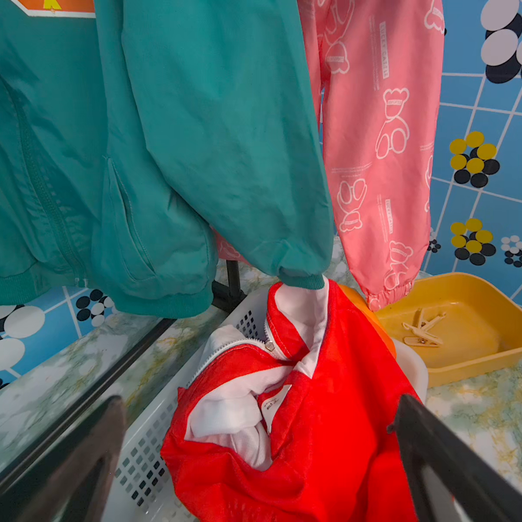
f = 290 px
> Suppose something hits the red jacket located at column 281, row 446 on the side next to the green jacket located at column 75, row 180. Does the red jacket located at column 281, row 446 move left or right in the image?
right
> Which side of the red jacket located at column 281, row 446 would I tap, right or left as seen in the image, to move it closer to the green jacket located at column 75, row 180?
right
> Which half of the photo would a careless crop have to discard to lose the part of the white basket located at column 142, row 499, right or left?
left
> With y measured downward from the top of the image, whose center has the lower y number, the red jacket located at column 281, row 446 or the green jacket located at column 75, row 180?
the green jacket
